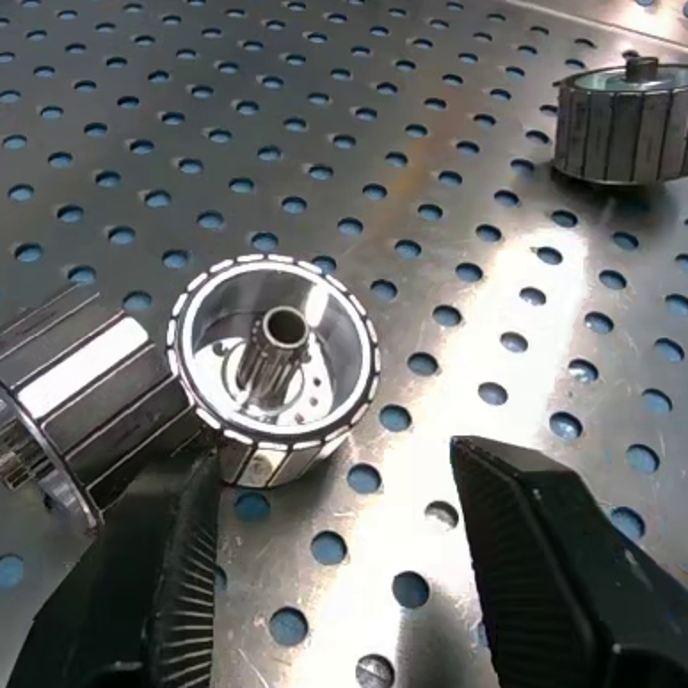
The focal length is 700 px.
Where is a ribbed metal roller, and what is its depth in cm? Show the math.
Position in the image: (639, 123)
Edges: (634, 184), (644, 58)
Size in pixels = √((644 - 634)² + (184 - 58)²) = 126 px
Actual size ≈ 3.2 cm
Depth = focal length · actual size / size in pixels = 700 · 3.2 / 126 = 17.8 cm
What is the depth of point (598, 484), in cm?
13.3
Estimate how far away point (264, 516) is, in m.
0.125
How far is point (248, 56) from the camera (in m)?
0.211
